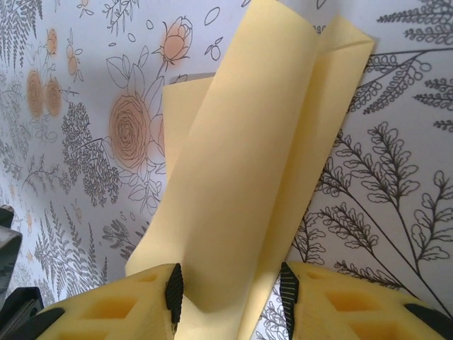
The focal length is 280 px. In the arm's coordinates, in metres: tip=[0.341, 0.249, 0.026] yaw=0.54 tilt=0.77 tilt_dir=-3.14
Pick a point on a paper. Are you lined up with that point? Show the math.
Paper: at (203, 194)
Spot straight below the gripper: (238, 271)
Gap right in the image ~ -0.010 m
Gap up in the image ~ 0.027 m
Image right, in the arm's axes = (cos(yaw), sin(yaw)) = (cos(0.54), sin(0.54)) = (0.858, 0.514)
Image up, in the arm's axes = (-sin(yaw), cos(yaw)) = (-0.514, 0.858)
Move = gap right * image right + gap up * image up = -0.010 * (0.858, 0.514) + 0.027 * (-0.514, 0.858) = (-0.022, 0.018) m
Target = tip + move = (0.341, 0.249) + (-0.022, 0.018) = (0.319, 0.267) m
Length of the move = sqrt((-0.022)**2 + 0.018**2) = 0.028 m
Lined up (within 0.02 m)? 0.028 >= 0.02, so no
